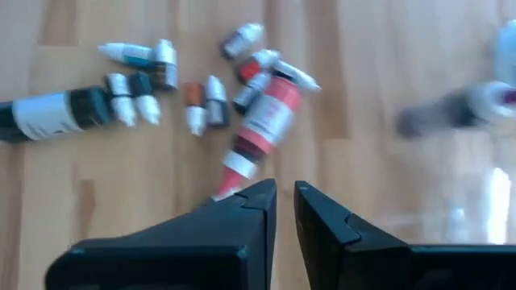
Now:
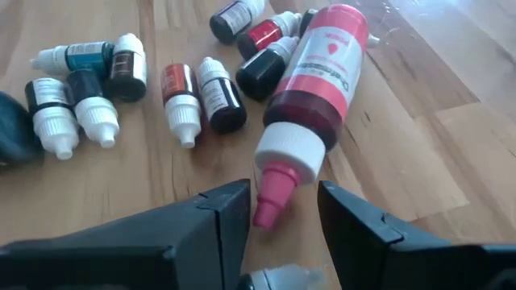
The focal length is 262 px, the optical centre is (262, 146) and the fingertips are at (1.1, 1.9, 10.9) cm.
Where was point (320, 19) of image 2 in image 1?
[272, 89]
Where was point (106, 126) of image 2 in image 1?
[154, 115]
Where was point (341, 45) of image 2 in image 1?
[278, 114]
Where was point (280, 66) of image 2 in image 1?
[253, 98]
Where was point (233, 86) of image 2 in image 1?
[224, 106]
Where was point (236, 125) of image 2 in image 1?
[222, 127]
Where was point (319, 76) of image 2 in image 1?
[258, 133]
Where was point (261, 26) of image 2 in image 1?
[249, 65]
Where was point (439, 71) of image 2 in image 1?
[341, 114]
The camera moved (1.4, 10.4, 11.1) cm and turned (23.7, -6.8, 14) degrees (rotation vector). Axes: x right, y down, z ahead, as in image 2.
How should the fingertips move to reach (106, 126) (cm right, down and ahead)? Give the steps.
In image 1: (154, 115)
Lens distortion: small
With the camera's turn undone = (154, 115) rotated by (-23.7, 6.8, -14) degrees = (193, 248)
Disparity in y = 248 - 126 = 122 px
Pixels from centre = 248 - 146 = 102 px
Depth = (focal length * move down - pixels from centre * move ahead) / disparity = (262 * 10.4 - 102 * 11.1) / 122 = (2724.8 - 1132.2) / 122 = 1592.6 / 122 = 13.1 cm
Right of the camera ≈ -8.0 cm
Down from the camera ≈ -1.0 cm
Offset = (right, down, depth) - fingertips = (-8.0, -1.0, 13.1) - (1.1, 1.9, 10.9) = (-9.1, -2.9, 2.2) cm
Between the fingers? no
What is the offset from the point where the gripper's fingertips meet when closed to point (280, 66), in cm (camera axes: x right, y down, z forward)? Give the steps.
In image 1: (253, 98)
Lens distortion: small
With the camera's turn undone = (253, 98) rotated by (-23.7, 6.8, -14) degrees = (286, 207)
Disparity in y = 207 - 66 = 141 px
Pixels from centre = 207 - 146 = 61 px
Depth = (focal length * move down - pixels from centre * move ahead) / disparity = (262 * 10.4 - 61 * 11.1) / 141 = (2724.8 - 677.1) / 141 = 2047.7 / 141 = 14.5 cm
Right of the camera = (x - centre x) * depth / focal length = (280 - 262) * 14.5 / 262 = 1.0 cm
Down from the camera = (y - centre y) * depth / focal length = (66 - 146) * 14.5 / 262 = -4.4 cm
Offset = (right, down, depth) - fingertips = (1.0, -4.4, 14.5) - (1.1, 1.9, 10.9) = (-0.1, -6.3, 3.6) cm
Between the fingers? no
